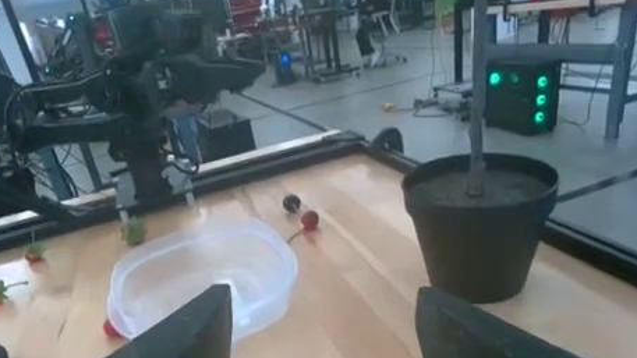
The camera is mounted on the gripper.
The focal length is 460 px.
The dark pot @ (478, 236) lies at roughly 341 mm from the camera.
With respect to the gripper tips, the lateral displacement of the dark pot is 137 mm to the right.
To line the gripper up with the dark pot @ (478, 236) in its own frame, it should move 137 mm to the right and 60 mm down.
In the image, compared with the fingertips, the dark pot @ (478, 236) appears higher.
